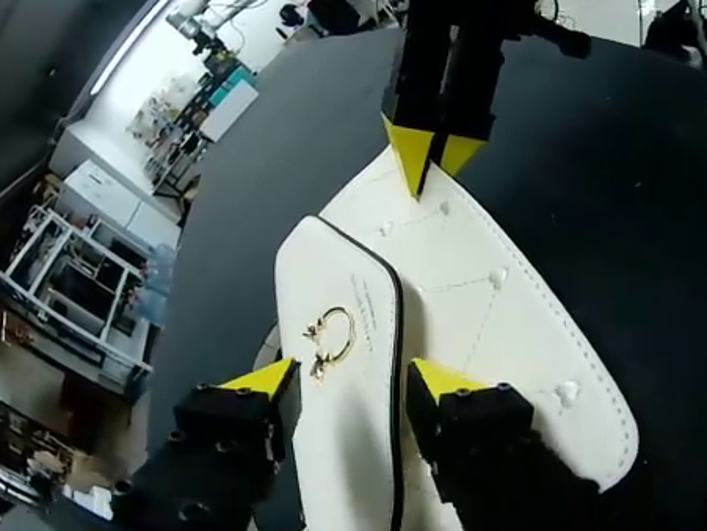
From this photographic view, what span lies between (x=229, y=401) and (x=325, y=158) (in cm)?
35.6

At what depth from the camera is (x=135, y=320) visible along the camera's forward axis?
338.2 centimetres

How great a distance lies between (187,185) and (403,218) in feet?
19.307

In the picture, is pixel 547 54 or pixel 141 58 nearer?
pixel 547 54

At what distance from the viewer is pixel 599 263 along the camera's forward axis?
0.128 m

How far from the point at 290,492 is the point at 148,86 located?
19.654ft

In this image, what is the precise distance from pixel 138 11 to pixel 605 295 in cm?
575.5

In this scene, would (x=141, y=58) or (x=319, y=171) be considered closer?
(x=319, y=171)

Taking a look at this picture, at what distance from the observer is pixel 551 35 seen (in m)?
0.110

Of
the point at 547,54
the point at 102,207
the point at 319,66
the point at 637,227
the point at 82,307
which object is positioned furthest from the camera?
the point at 102,207

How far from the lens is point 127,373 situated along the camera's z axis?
9.047 feet

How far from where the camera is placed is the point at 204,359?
0.344 m

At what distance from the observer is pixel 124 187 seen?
4.235m

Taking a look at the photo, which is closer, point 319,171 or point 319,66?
point 319,171

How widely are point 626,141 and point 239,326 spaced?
36.6cm

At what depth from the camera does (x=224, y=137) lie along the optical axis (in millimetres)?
1235

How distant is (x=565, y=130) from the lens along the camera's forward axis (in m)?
0.175

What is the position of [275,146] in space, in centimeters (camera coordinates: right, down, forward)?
(-15.0, -22.6, 59.1)

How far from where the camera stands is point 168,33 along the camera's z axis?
366.3 cm

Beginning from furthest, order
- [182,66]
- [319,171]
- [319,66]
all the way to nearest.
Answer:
[182,66], [319,66], [319,171]

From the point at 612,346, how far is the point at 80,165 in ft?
18.682

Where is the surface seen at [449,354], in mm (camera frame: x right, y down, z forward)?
(35, 33, 115)

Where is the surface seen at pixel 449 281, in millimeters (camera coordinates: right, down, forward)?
(37, 6, 126)
